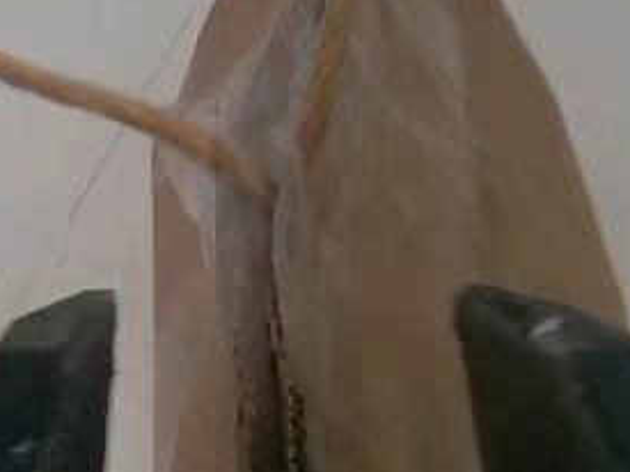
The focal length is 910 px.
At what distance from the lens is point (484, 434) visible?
9.0 centimetres

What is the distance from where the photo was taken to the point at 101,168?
12.32 inches

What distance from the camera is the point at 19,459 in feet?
0.222

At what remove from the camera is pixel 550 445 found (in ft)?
0.258

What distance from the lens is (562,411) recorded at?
7.7 cm
